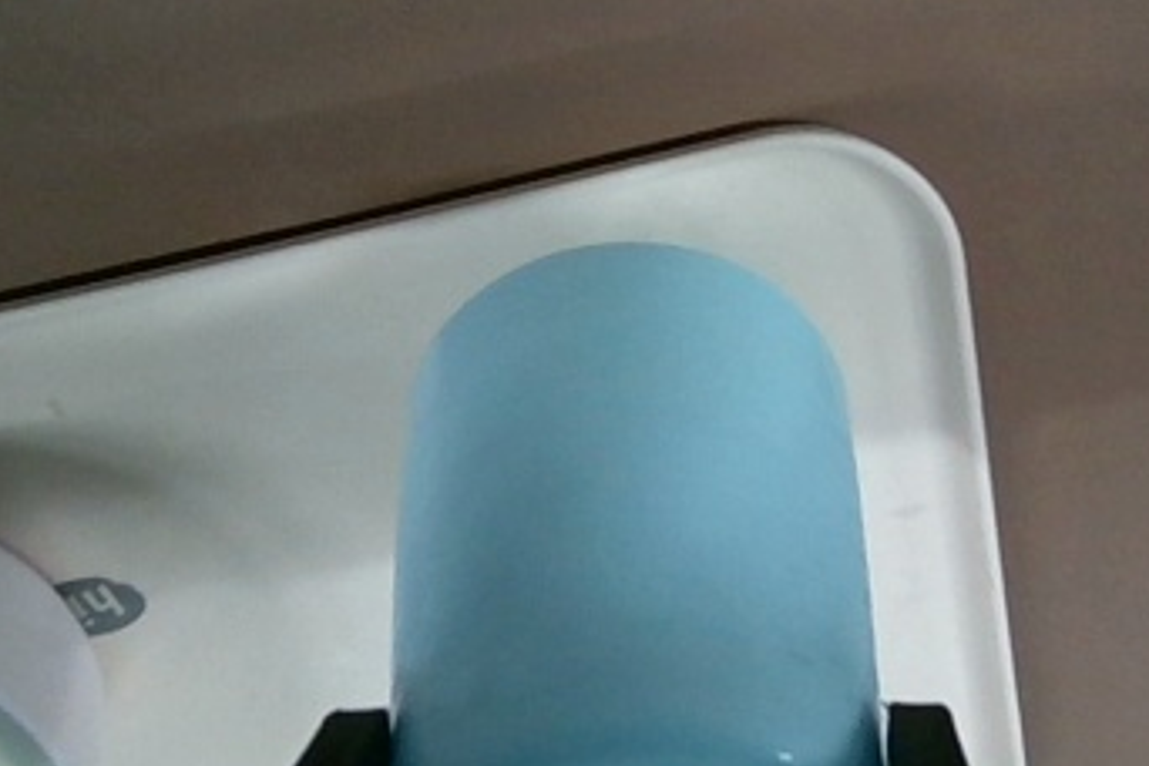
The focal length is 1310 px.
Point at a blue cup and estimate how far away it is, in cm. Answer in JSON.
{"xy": [636, 629], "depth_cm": 13.7}
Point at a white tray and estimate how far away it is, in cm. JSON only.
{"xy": [932, 361], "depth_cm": 28.0}
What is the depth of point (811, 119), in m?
0.254
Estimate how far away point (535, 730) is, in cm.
13.1
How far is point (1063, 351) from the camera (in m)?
0.285
